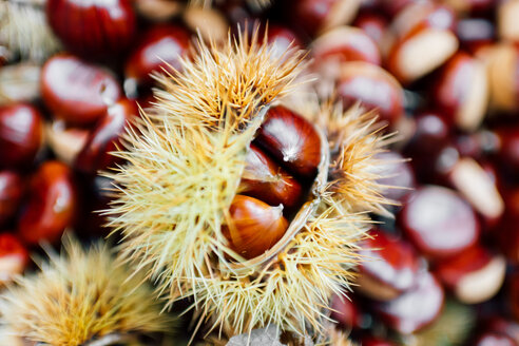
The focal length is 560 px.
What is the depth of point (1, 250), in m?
0.19
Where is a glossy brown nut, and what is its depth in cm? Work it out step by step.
Pixel: (49, 205)
Opposite edges: (35, 244), (62, 164)
Size in pixels = sqrt((62 - 35)^2 + (244 - 164)^2) = 84 px
Actual size ≈ 3.0 cm
Depth = focal length * actual size / size in pixels = 560 * 3.0 / 84 = 20.0 cm
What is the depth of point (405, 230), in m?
0.22
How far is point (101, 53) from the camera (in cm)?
20.3
